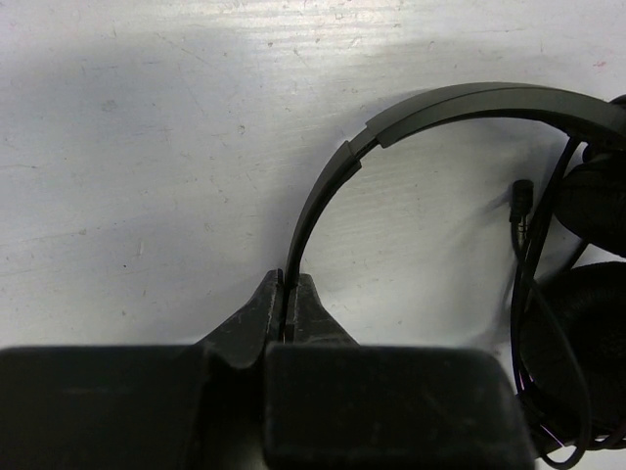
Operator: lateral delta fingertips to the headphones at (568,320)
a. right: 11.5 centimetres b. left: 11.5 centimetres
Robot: a
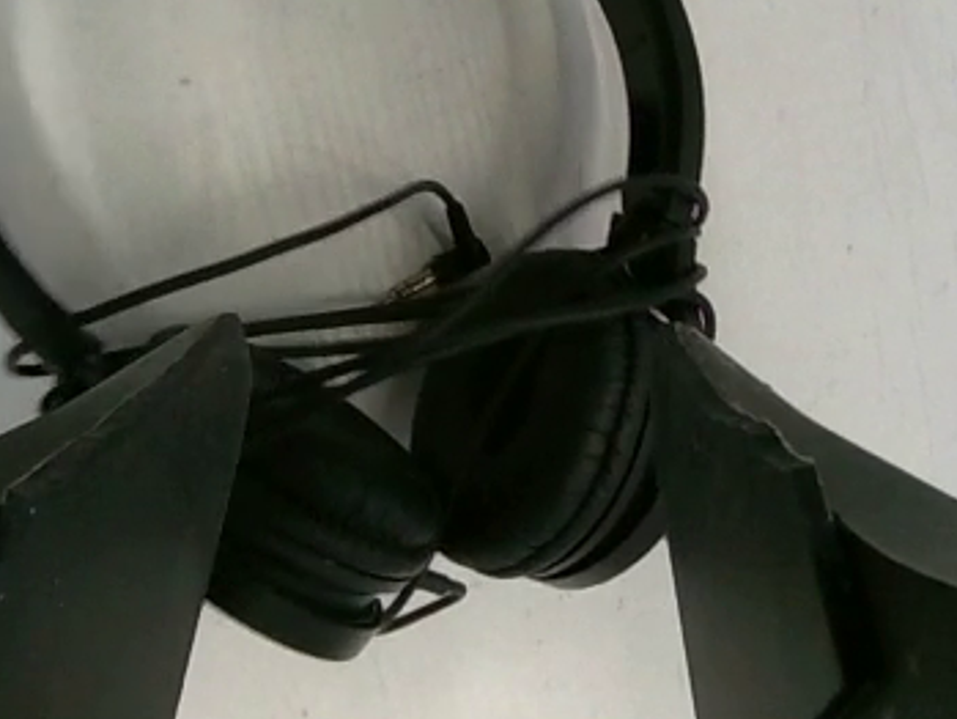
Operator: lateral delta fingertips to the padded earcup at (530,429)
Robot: right: 1.4 centimetres
